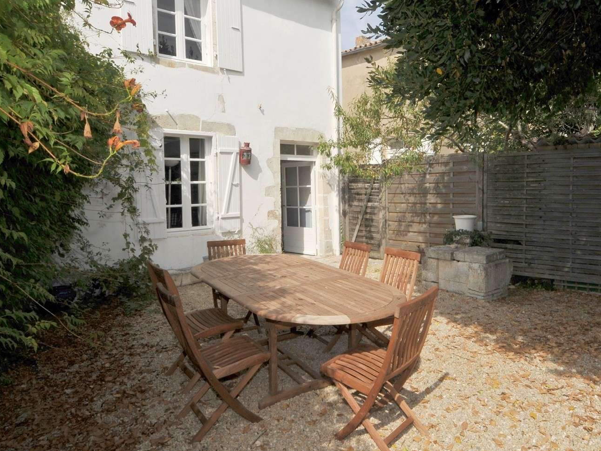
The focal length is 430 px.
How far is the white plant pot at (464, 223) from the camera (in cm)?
660.9
